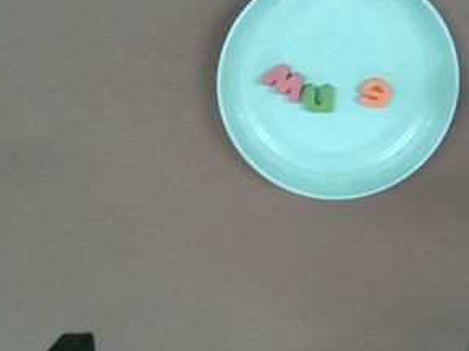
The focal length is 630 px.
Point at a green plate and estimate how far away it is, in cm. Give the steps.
Pixel: (275, 142)
Edge pixels: (216, 82), (460, 82)
Size in the image = 460 - 216 = 244 px
True size ≈ 19.9 cm
Distance from the camera = focal length · true size / size in the image = 630 · 19.9 / 244 = 51.4 cm
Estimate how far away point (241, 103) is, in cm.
53.1
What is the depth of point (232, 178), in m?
0.563
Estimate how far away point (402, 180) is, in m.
0.544
